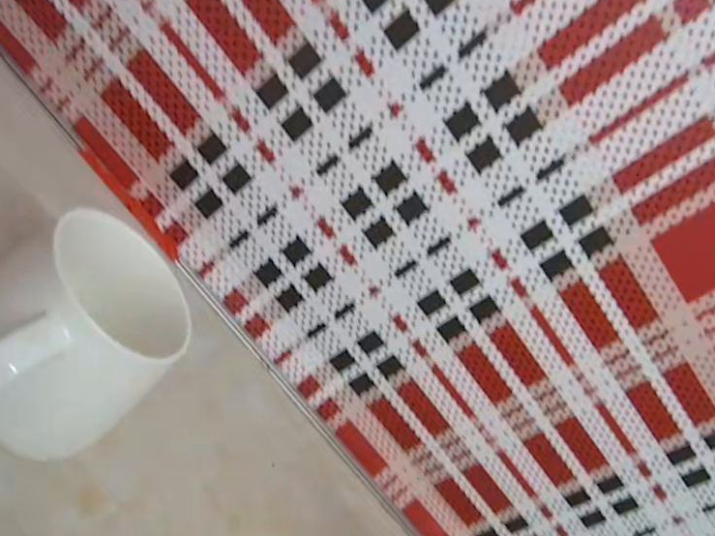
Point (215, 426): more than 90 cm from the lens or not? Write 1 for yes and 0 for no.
0
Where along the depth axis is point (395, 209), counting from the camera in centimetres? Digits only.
56.5
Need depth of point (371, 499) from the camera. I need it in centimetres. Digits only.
58.1
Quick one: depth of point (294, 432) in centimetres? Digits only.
53.0
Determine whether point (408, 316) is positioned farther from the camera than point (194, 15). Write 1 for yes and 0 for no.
1
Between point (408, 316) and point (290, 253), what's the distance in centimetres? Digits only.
12.1
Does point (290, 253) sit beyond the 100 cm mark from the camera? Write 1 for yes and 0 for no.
0
